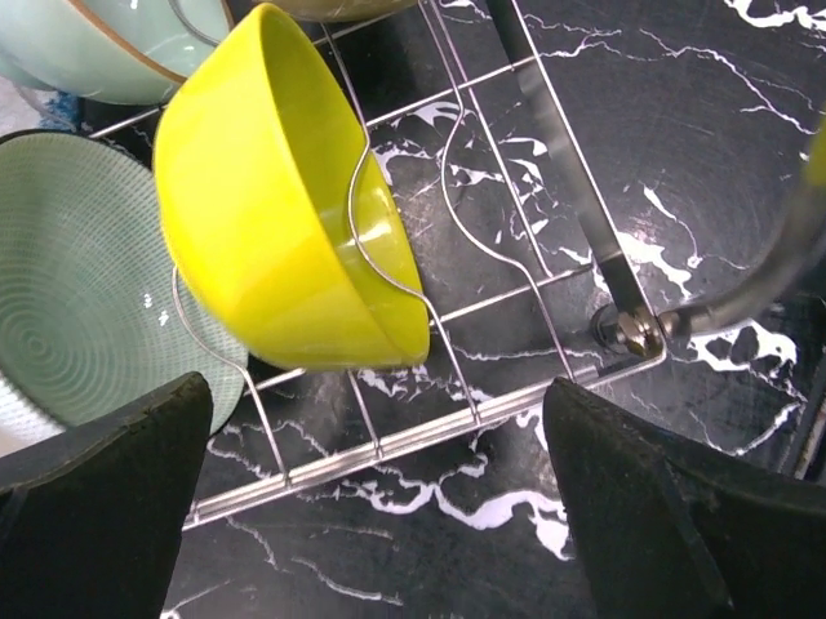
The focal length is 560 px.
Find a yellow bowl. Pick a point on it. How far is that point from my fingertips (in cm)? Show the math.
Where the fingertips would meet: pixel (377, 381), depth ≈ 14.9 cm
Yellow bowl: pixel (261, 141), depth ≈ 12.6 cm
Ahead = object depth - fingertip depth = 12.6 - 14.9 = -2.3 cm
Right of the fingertips ≈ -2.6 cm
Down from the fingertips ≈ -5.7 cm
Total distance = √(ahead² + right² + down²) = √((-2.3)² + (-2.6)² + (-5.7)²) = 6.7 cm
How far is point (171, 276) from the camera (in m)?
0.224
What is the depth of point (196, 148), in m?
0.135
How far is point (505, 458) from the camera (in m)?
0.251
